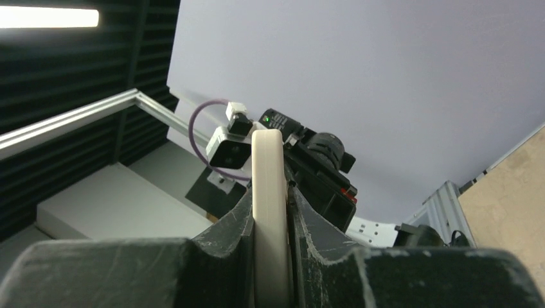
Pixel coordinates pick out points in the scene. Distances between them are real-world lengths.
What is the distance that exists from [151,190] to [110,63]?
1434 millimetres

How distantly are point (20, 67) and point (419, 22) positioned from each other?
2528mm

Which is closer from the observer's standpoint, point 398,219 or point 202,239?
point 202,239

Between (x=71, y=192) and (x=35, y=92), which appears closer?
(x=35, y=92)

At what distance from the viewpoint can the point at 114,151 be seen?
310.0 cm

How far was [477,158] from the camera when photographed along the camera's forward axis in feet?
2.213

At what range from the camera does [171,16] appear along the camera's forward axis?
109.32 inches

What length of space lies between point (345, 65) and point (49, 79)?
2512 mm

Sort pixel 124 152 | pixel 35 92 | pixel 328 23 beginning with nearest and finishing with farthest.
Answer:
pixel 328 23 → pixel 35 92 → pixel 124 152

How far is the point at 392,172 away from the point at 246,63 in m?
0.524

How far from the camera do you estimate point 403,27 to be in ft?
1.984

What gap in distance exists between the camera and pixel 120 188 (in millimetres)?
3083

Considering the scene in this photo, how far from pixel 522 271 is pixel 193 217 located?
335.2cm

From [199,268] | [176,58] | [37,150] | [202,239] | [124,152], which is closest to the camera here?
[199,268]

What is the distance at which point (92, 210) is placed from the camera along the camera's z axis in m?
2.792

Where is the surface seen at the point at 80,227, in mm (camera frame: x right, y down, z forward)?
(-1888, 665, 2634)

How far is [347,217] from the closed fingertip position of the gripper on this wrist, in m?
0.139

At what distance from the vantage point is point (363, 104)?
72.6 cm

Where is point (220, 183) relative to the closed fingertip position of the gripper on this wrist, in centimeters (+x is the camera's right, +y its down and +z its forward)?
(-26.7, 9.2, 115.8)

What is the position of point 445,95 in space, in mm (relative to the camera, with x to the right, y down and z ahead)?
(386, -143, 638)

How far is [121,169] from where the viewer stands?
10.731 feet

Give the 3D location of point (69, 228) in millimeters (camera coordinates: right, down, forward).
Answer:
(-1993, 680, 2642)

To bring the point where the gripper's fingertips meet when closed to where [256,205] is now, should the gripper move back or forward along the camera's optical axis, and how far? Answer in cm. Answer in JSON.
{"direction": "back", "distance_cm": 5.0}

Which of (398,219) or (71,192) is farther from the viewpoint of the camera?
(71,192)

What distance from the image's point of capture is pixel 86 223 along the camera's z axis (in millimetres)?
2682

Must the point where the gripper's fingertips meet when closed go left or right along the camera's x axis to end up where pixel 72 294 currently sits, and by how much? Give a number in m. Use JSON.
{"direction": "left", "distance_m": 0.021}

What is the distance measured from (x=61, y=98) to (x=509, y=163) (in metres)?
2.963
